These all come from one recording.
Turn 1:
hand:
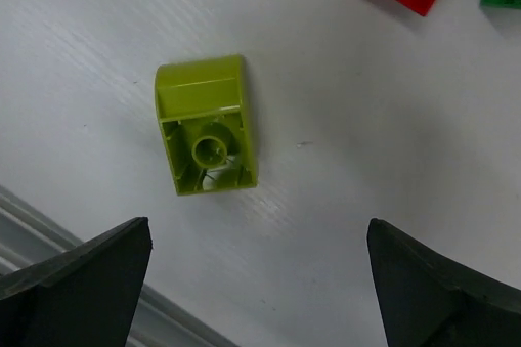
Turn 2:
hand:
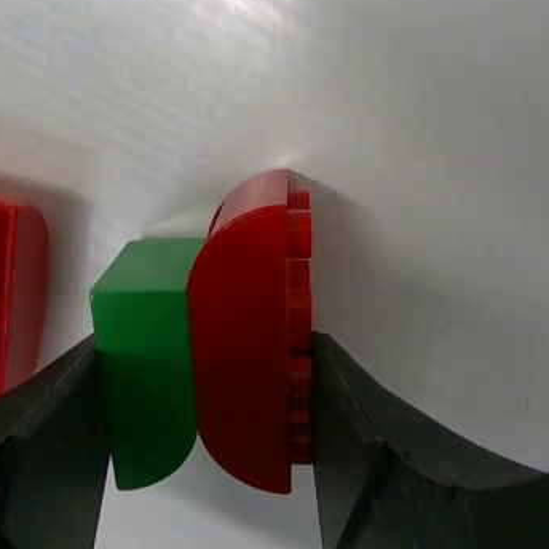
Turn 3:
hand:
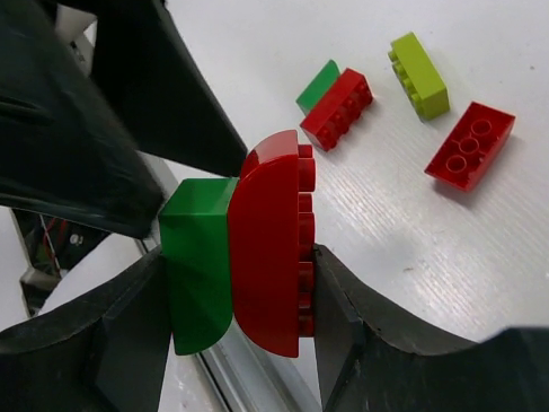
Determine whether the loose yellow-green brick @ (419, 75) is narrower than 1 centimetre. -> No.
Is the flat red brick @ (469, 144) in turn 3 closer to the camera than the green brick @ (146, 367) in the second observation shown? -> No.
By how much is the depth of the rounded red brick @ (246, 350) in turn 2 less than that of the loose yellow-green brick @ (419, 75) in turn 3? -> 21.2 centimetres.
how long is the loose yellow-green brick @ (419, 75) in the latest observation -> About 7.0 centimetres.
